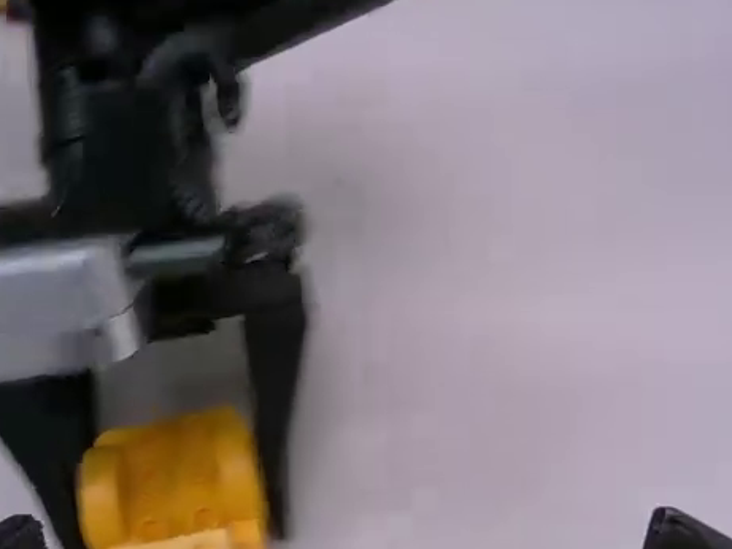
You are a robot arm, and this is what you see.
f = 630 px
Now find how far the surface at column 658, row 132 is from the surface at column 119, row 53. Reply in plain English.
Approximately 10.9 inches.

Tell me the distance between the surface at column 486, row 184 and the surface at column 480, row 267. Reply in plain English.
That's roughly 2.0 inches.

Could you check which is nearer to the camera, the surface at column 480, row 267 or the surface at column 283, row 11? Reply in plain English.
The surface at column 283, row 11, by the look of it.

